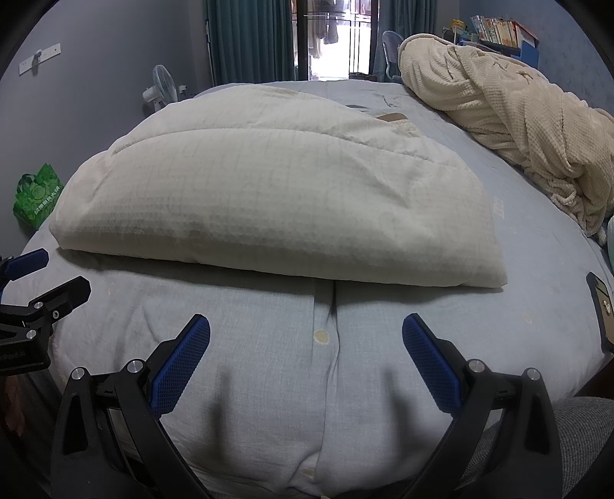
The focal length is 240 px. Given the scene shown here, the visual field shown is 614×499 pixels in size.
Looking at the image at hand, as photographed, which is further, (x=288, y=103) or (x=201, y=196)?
(x=288, y=103)

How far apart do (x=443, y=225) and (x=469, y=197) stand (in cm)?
5.3

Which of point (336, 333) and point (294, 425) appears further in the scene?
point (336, 333)

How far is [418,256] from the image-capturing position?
0.499 ft

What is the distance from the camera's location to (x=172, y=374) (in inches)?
2.61

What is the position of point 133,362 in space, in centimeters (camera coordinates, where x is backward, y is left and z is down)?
(-6.0, 6.2, 3.9)

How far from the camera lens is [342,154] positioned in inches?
6.61

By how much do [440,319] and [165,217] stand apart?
0.22 meters

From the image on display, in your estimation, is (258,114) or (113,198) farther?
(258,114)

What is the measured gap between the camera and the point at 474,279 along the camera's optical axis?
16.3 cm

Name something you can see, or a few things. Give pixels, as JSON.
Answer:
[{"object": "phone", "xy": [603, 307]}]

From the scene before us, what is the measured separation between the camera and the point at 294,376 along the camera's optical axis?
0.438ft

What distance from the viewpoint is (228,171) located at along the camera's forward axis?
152 millimetres

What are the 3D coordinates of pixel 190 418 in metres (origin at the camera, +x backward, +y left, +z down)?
(-0.109, 0.074, 0.106)

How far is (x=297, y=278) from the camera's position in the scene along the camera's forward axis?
0.596 ft

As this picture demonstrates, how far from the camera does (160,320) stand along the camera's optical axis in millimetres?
153

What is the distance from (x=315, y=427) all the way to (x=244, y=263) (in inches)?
4.70

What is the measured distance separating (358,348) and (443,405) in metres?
0.09
